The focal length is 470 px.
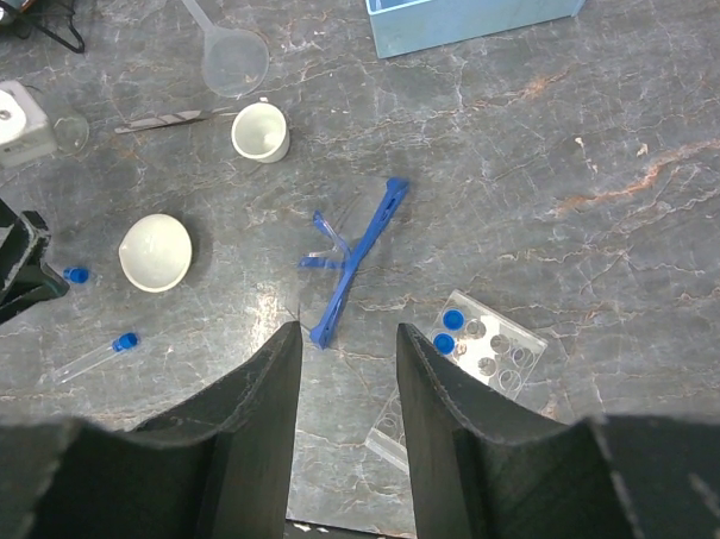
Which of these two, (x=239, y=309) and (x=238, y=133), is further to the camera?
(x=239, y=309)

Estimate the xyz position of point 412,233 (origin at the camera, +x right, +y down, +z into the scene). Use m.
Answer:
(0.043, -0.029, 0.382)

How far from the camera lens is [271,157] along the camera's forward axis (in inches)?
14.90

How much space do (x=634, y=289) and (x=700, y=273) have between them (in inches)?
1.91

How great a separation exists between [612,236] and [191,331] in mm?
353

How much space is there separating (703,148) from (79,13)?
0.57m

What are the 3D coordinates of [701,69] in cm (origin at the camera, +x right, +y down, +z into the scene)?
(26.7, -15.6, 36.3)

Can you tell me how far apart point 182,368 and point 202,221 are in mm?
128

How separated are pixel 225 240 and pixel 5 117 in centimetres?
17.7

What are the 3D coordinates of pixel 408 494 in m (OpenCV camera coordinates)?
(0.038, 0.176, 0.364)

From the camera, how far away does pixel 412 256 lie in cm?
38.0

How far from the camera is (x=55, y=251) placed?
1.391 ft

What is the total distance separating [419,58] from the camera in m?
0.39

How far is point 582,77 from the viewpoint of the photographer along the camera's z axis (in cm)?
37.4

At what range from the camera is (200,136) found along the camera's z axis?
0.41m

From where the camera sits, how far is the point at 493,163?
0.38m

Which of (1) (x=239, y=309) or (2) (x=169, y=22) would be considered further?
(2) (x=169, y=22)

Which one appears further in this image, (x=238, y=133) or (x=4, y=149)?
(x=238, y=133)

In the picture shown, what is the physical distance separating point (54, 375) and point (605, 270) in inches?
18.80

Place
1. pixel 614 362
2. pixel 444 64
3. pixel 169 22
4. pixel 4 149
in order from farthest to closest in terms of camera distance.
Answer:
1. pixel 169 22
2. pixel 444 64
3. pixel 614 362
4. pixel 4 149

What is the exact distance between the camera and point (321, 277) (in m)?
0.39

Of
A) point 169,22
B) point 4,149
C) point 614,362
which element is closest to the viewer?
point 4,149

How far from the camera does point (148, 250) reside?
39.5cm
